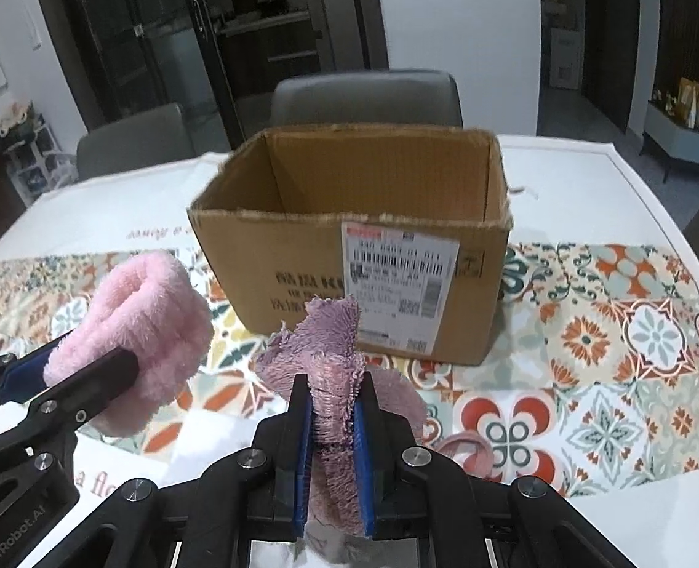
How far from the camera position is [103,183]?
0.75 metres

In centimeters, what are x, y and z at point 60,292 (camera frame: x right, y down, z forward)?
(-45.7, 1.4, 47.5)

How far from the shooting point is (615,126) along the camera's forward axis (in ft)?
7.17

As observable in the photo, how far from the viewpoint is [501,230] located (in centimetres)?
20.4

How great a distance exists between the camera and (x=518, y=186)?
1.619 ft

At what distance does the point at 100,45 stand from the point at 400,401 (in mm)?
2101

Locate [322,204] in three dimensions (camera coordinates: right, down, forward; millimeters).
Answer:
(-29, -86, 405)

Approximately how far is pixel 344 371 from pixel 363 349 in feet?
0.71

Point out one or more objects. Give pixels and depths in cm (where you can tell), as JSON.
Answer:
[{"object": "dustier mauve-pink knitted sock", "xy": [333, 384], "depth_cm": 11.5}, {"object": "brown cardboard box", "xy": [356, 255], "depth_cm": 24.8}, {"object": "white desk", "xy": [695, 507]}]

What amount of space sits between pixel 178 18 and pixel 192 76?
30.5 centimetres

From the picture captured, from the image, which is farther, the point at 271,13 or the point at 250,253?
the point at 271,13

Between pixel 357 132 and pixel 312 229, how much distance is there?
0.14 m

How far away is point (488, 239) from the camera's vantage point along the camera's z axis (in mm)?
211

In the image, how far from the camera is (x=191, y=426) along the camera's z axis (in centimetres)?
30.2

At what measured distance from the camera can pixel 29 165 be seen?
1462mm

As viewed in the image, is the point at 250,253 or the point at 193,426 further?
the point at 193,426

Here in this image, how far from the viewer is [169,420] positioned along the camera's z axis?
1.016 ft

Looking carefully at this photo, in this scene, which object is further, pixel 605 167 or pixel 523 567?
pixel 605 167
